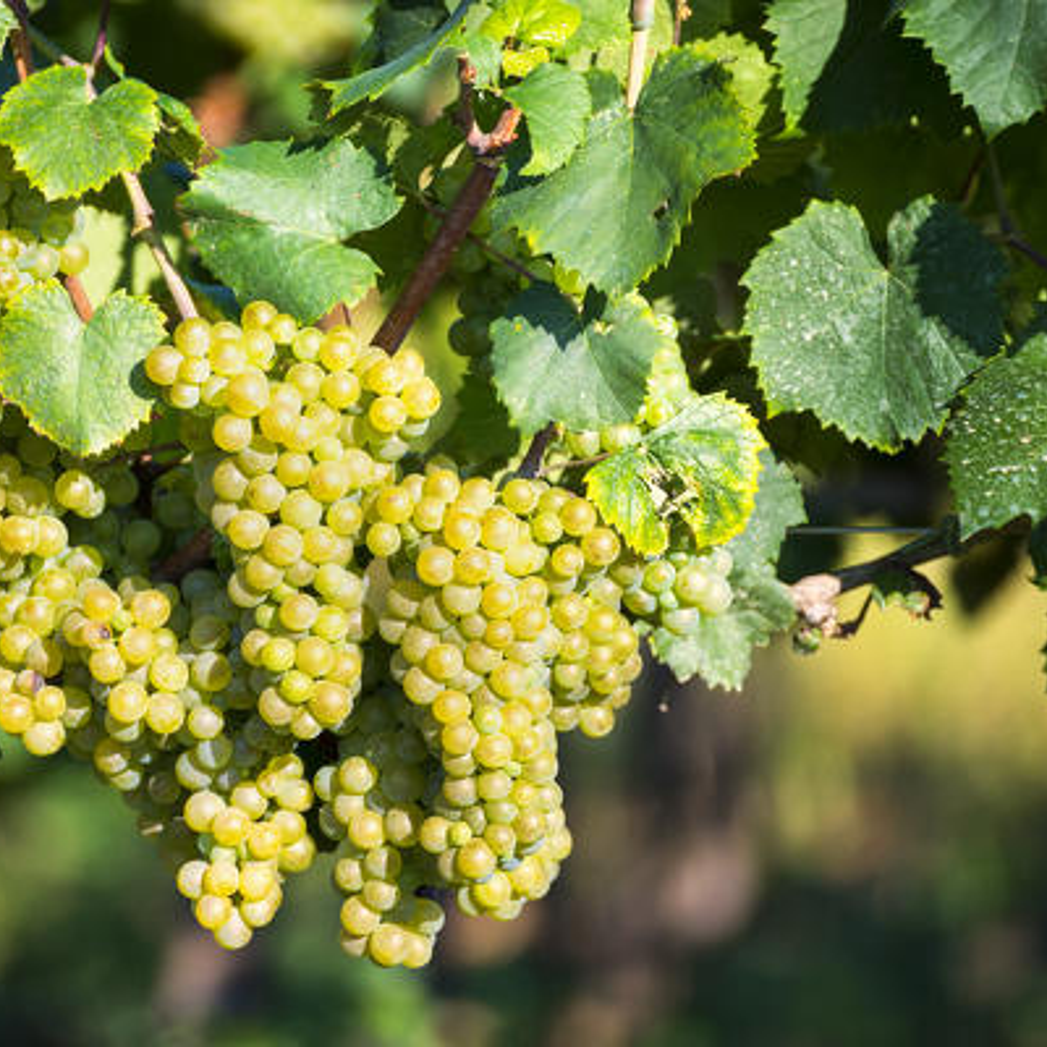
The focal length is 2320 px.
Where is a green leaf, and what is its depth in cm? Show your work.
Location: (872, 318)
Opposite edges: (752, 354), (1001, 278)
Apparent size = sqrt((1001 - 752)**2 + (354 - 278)**2) = 260 px
Physical size ~ 9.3 cm
Depth = focal length * physical size / apparent size = 2320 * 9.3 / 260 = 83.0 cm
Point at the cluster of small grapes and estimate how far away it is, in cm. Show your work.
Location: (294, 485)
Opposite edges: (273, 307), (315, 731)
Apparent size = sqrt((315 - 273)**2 + (731 - 307)**2) = 426 px
Physical size ~ 14.2 cm
Depth = focal length * physical size / apparent size = 2320 * 14.2 / 426 = 77.3 cm
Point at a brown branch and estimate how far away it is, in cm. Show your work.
Location: (454, 215)
Opposite edges: (393, 352), (509, 108)
Apparent size = sqrt((509 - 393)**2 + (352 - 108)**2) = 270 px
Physical size ~ 9.2 cm
Depth = focal length * physical size / apparent size = 2320 * 9.2 / 270 = 79.1 cm
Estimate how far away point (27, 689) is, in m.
0.818
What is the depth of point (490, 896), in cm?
79.7
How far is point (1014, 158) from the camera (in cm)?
93.2
